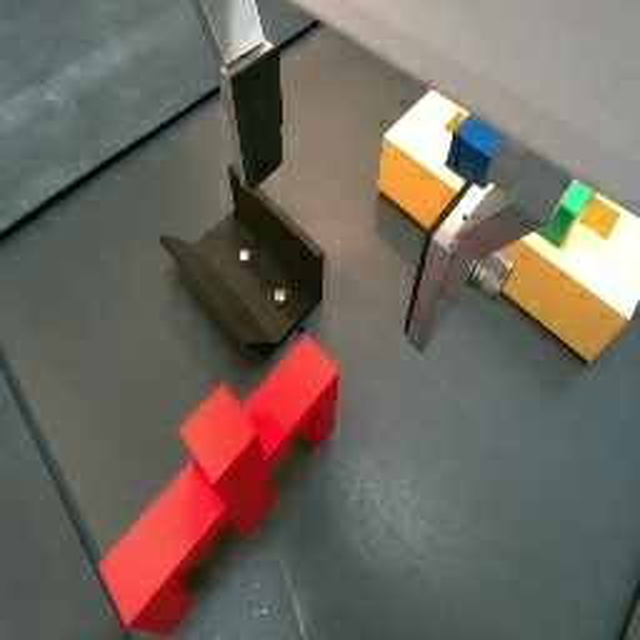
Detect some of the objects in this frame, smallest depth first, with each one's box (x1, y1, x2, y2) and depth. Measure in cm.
- red block: [180, 385, 275, 535]; 20.0 cm
- red block: [100, 462, 225, 632]; 20.4 cm
- red block: [242, 338, 340, 462]; 24.7 cm
- yellow wooden block: [505, 208, 640, 360]; 30.1 cm
- green block: [538, 180, 592, 248]; 30.2 cm
- blue block: [448, 115, 500, 188]; 32.7 cm
- yellow wooden block: [580, 192, 622, 238]; 33.8 cm
- black metal bracket: [160, 165, 325, 350]; 36.5 cm
- yellow wooden block: [378, 90, 465, 228]; 37.0 cm

